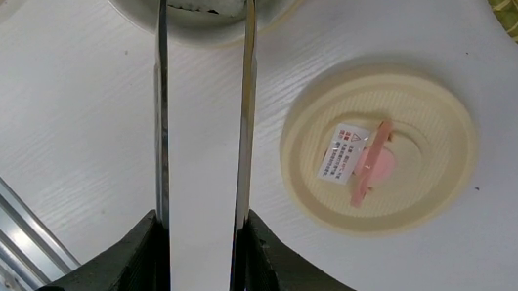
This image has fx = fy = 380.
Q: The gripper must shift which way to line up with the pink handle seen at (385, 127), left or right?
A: To bring the tool in line with the pink handle seen at (385, 127), nudge it right.
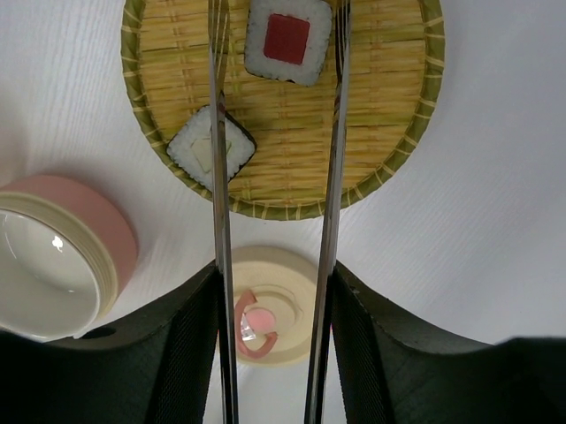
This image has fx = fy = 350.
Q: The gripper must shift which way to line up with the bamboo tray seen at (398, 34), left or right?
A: To bring the tool in line with the bamboo tray seen at (398, 34), nudge it right.
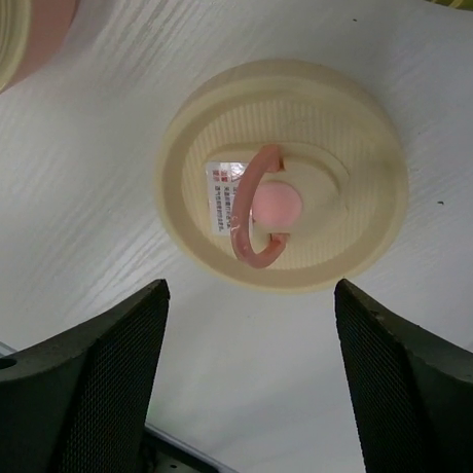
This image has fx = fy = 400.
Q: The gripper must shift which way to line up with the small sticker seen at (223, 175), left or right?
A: To bring the tool in line with the small sticker seen at (223, 175), nudge it left.
